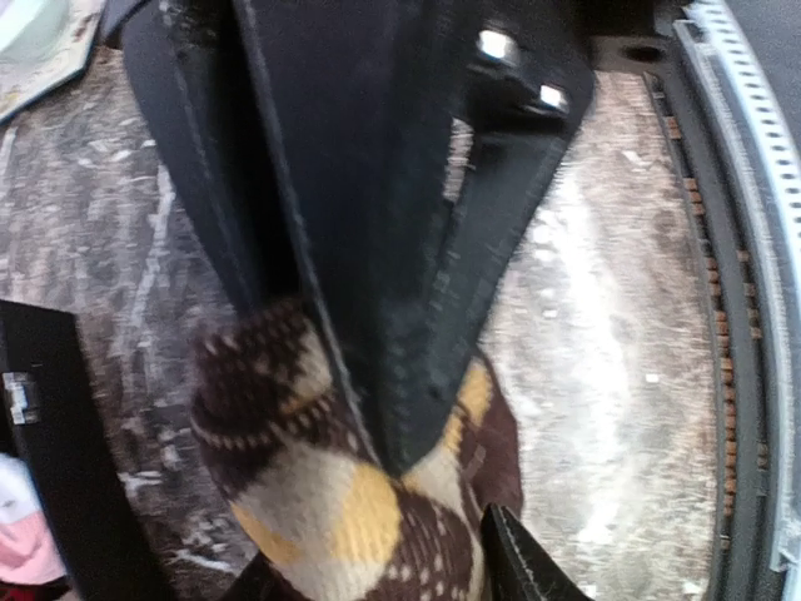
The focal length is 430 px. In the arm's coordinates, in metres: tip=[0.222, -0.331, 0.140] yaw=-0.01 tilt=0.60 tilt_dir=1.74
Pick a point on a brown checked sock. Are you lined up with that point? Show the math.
Brown checked sock: pixel (343, 531)
Where the gripper would land, going straight down: (427, 446)
Error right in the picture ≈ -0.002 m
Error up in the picture ≈ 0.016 m (measured in the arm's xy plane; from this camera angle, the point appears below the landing spot)
Picture right, in the arm's axes = (cos(yaw), sin(yaw)) = (cos(-0.01), sin(-0.01)) = (1.000, -0.010)
Picture up, in the arm's axes = (-sin(yaw), cos(yaw)) = (0.010, 1.000)
Move = error right * picture right + error up * picture up = -0.002 * (1.000, -0.010) + 0.016 * (0.010, 1.000) = (-0.002, 0.016) m
New position = tip + move = (0.222, -0.331) + (-0.002, 0.016) = (0.220, -0.315) m
Length of the move = sqrt((-0.002)^2 + 0.016^2) = 0.016 m
Lined up (within 0.02 m)? 0.016 < 0.02, so yes
